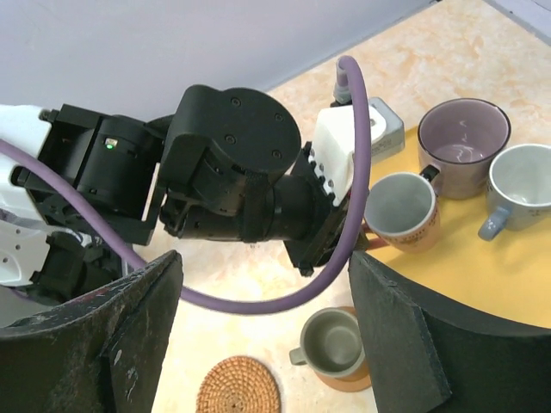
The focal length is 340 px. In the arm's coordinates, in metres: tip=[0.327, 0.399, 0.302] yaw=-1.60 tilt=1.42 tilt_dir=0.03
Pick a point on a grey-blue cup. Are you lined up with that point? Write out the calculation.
Grey-blue cup: pixel (519, 182)
Where the gripper would land, going straight down: (347, 346)
Offset right in the picture ≈ 0.202 m
Offset up in the picture ≈ 0.146 m
Picture right, in the arm's axes = (cos(yaw), sin(yaw)) = (cos(-1.60), sin(-1.60)) = (-0.029, -1.000)
Picture up, in the arm's axes = (-sin(yaw), cos(yaw)) = (1.000, -0.029)
Move = offset right × picture right + offset up × picture up = 0.202 × (-0.029, -1.000) + 0.146 × (1.000, -0.029) = (0.140, -0.206) m
New position = tip + move = (0.327, 0.399) + (0.140, -0.206) = (0.467, 0.193) m
Distance to move = √(0.140² + (-0.206)²) = 0.249 m
Lined up (within 0.02 m)? 0.249 ≥ 0.02, so no
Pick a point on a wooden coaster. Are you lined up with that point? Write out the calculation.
Wooden coaster: pixel (239, 385)
Where the gripper would land, going straight down: (347, 346)
Offset right in the picture ≈ -0.133 m
Offset up in the picture ≈ -0.035 m
Picture right, in the arm's axes = (cos(yaw), sin(yaw)) = (cos(-1.60), sin(-1.60)) = (-0.029, -1.000)
Picture up, in the arm's axes = (-sin(yaw), cos(yaw)) = (1.000, -0.029)
Move = offset right × picture right + offset up × picture up = -0.133 × (-0.029, -1.000) + (-0.035) × (1.000, -0.029) = (-0.031, 0.134) m
New position = tip + move = (0.327, 0.399) + (-0.031, 0.134) = (0.296, 0.533) m
Distance to move = √((-0.031)² + 0.134²) = 0.138 m
Lined up (within 0.02 m)? 0.138 ≥ 0.02, so no
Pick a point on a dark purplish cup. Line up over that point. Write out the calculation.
Dark purplish cup: pixel (463, 132)
Where the gripper would land, going straight down: (347, 346)
Offset right in the picture ≈ 0.169 m
Offset up in the picture ≈ 0.228 m
Picture right, in the arm's axes = (cos(yaw), sin(yaw)) = (cos(-1.60), sin(-1.60)) = (-0.029, -1.000)
Picture up, in the arm's axes = (-sin(yaw), cos(yaw)) = (1.000, -0.029)
Move = offset right × picture right + offset up × picture up = 0.169 × (-0.029, -1.000) + 0.228 × (1.000, -0.029) = (0.223, -0.176) m
New position = tip + move = (0.327, 0.399) + (0.223, -0.176) = (0.550, 0.223) m
Distance to move = √(0.223² + (-0.176)²) = 0.284 m
Already lined up (within 0.02 m)? 0.284 ≥ 0.02, so no
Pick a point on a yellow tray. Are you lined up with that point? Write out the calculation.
Yellow tray: pixel (500, 277)
Where the gripper would land, going straight down: (347, 346)
Offset right in the picture ≈ 0.171 m
Offset up in the picture ≈ 0.063 m
Picture right, in the arm's axes = (cos(yaw), sin(yaw)) = (cos(-1.60), sin(-1.60)) = (-0.029, -1.000)
Picture up, in the arm's axes = (-sin(yaw), cos(yaw)) = (1.000, -0.029)
Move = offset right × picture right + offset up × picture up = 0.171 × (-0.029, -1.000) + 0.063 × (1.000, -0.029) = (0.058, -0.173) m
New position = tip + move = (0.327, 0.399) + (0.058, -0.173) = (0.385, 0.226) m
Distance to move = √(0.058² + (-0.173)²) = 0.182 m
Lined up (within 0.02 m)? 0.182 ≥ 0.02, so no
